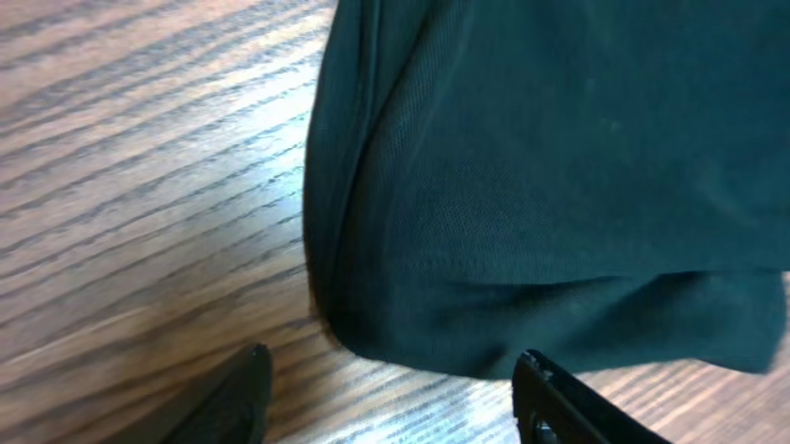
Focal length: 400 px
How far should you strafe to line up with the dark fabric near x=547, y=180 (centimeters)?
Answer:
right: 5.0
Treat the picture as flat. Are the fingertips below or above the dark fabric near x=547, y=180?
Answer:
below
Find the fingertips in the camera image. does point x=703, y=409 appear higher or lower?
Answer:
lower
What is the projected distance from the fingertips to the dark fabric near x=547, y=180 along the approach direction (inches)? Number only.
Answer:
2.1
